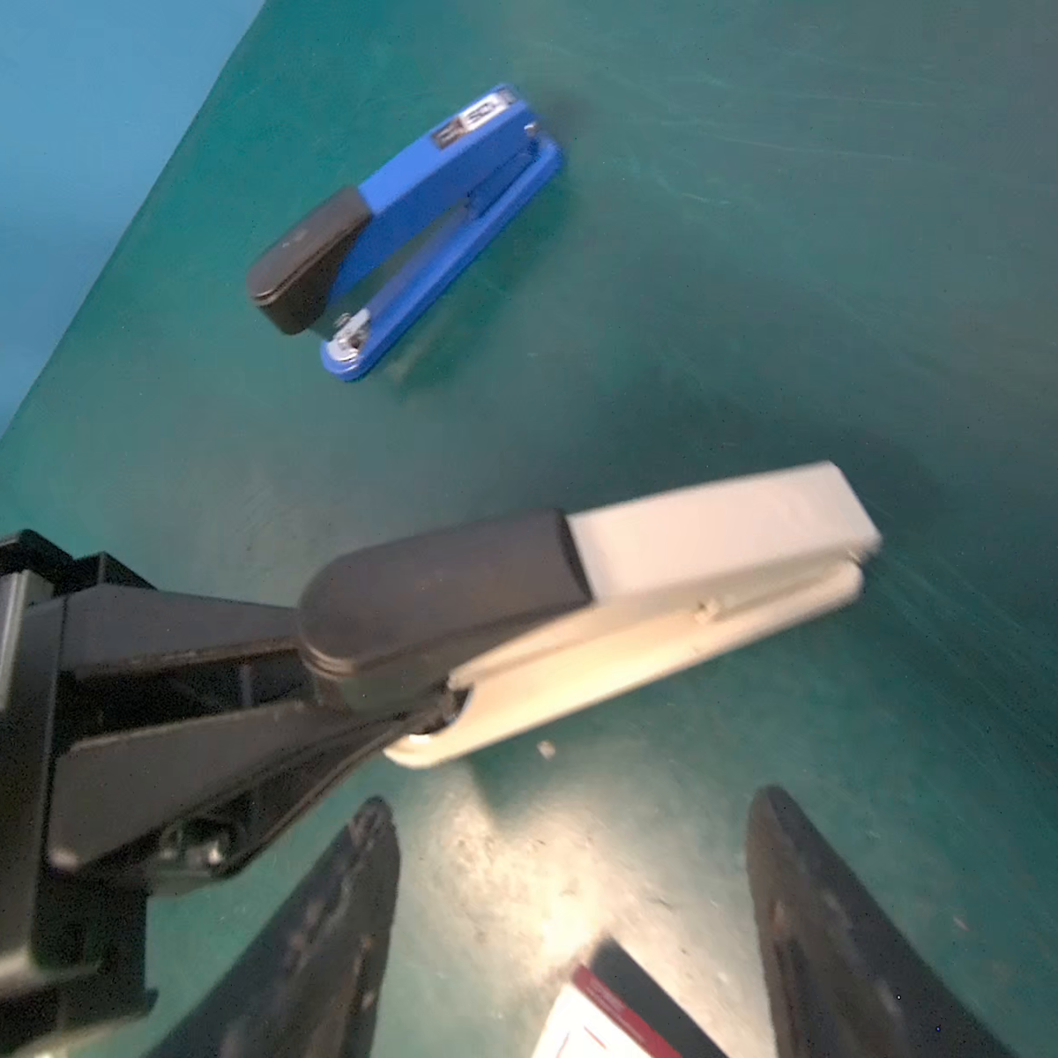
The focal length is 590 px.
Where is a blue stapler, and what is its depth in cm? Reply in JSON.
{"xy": [458, 182], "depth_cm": 26.3}
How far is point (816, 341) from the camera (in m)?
0.208
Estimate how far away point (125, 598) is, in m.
0.137
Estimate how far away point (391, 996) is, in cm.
21.4
